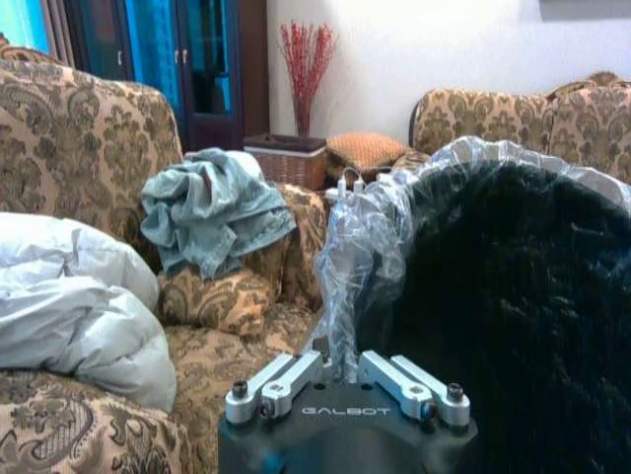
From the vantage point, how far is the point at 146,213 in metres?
1.093

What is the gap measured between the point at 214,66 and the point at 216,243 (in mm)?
1587

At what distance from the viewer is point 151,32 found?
2350 millimetres

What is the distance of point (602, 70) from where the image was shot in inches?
75.14

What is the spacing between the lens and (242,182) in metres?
1.062

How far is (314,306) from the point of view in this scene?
108.3cm

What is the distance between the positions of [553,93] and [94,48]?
3.268 m

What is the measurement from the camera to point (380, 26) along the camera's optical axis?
221.3 centimetres

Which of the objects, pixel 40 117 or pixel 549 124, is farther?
pixel 549 124

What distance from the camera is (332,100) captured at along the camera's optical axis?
2.425 metres

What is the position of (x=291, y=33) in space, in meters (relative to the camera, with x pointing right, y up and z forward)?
(-0.183, 1.027, 2.140)

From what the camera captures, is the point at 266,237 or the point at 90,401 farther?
the point at 266,237

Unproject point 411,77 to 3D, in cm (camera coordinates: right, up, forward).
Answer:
(64.8, 84.0, 223.0)

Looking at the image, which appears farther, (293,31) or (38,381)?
(293,31)

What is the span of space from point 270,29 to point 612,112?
2.197 m

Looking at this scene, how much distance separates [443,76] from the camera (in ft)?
7.119

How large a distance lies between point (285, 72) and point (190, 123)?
0.771m
